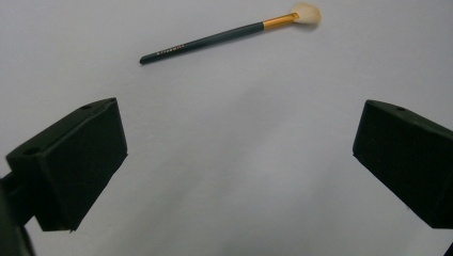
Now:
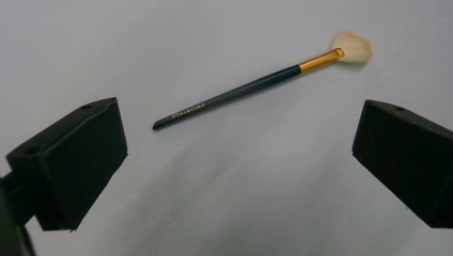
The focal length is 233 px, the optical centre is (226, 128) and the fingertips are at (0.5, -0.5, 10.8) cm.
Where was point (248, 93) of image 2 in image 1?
[221, 41]
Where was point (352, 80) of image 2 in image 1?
[305, 39]
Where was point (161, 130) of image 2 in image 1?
[148, 64]
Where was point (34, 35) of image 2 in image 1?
out of view
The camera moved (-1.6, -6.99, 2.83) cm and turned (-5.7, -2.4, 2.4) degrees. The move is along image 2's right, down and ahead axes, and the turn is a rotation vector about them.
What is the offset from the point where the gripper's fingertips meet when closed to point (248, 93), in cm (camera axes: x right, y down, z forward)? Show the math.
In image 1: (221, 41)
Lens distortion: small
Without the rotation = (221, 41) rotated by (5.7, 2.4, -2.4) degrees = (226, 14)
Parallax in y = 14 - 93 = -79 px
Pixels from centre = 14 - 128 = -114 px
Depth = (focal length * move down - pixels from centre * move ahead) / parallax = (233 * (-6.99) - (-114) * 2.83) / (-79) = (-1628.67 - (-322.62)) / (-79) = -1306.05 / (-79) = 16.5 cm
Right of the camera = (x - centre x) * depth / focal length = (248 - 226) * 16.5 / 233 = 1.6 cm
Down from the camera = (y - centre y) * depth / focal length = (93 - 128) * 16.5 / 233 = -2.5 cm
From the fingertips = (right, down, depth) - fingertips = (1.6, -2.5, 16.5) - (0.5, -0.5, 10.8) = (1.1, -2.0, 5.7) cm
Would the fingertips close on that exact spot? no
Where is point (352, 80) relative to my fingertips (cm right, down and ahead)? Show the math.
In image 1: (305, 39)
Lens distortion: small
Without the rotation = (305, 39) rotated by (5.7, 2.4, -2.4) degrees = (315, 6)
Parallax in y = 6 - 80 = -74 px
Pixels from centre = 6 - 128 = -122 px
Depth = (focal length * move down - pixels from centre * move ahead) / parallax = (233 * (-6.99) - (-122) * 2.83) / (-74) = (-1628.67 - (-345.26)) / (-74) = -1283.41 / (-74) = 17.3 cm
Right of the camera = (x - centre x) * depth / focal length = (352 - 226) * 17.3 / 233 = 9.4 cm
Down from the camera = (y - centre y) * depth / focal length = (80 - 128) * 17.3 / 233 = -3.6 cm
From the fingertips = (right, down, depth) - fingertips = (9.4, -3.6, 17.3) - (0.5, -0.5, 10.8) = (8.9, -3.1, 6.5) cm
Would the fingertips close on that exact spot? no
